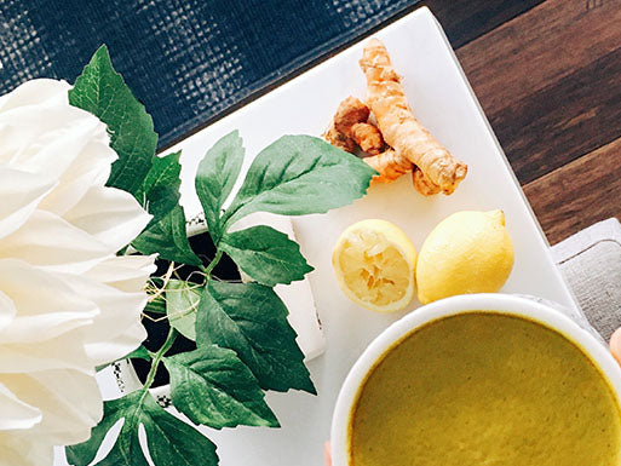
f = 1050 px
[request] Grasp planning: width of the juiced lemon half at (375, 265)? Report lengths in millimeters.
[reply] 60
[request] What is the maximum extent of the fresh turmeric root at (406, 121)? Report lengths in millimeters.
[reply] 106
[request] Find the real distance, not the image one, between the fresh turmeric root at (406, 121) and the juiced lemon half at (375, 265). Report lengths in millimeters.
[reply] 94
